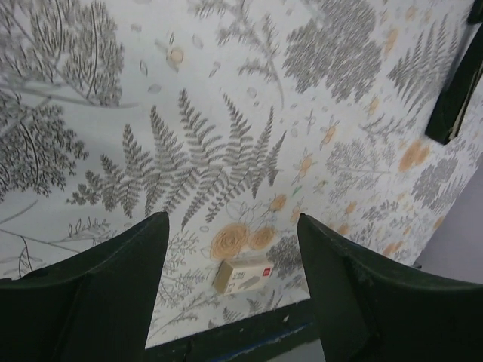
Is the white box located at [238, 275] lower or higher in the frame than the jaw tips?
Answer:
lower
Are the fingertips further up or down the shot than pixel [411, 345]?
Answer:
up
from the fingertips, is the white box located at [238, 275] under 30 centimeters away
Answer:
yes
